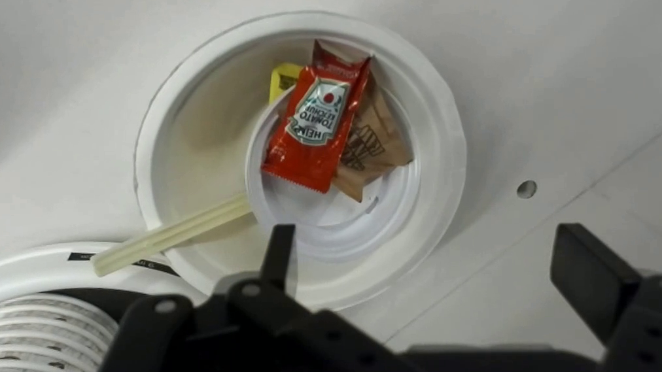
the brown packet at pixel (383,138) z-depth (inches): 9
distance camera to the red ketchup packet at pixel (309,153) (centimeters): 22
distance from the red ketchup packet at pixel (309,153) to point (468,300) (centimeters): 19
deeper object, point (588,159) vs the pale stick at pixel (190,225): point (588,159)
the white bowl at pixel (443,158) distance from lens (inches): 9
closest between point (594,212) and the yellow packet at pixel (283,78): yellow packet at pixel (283,78)
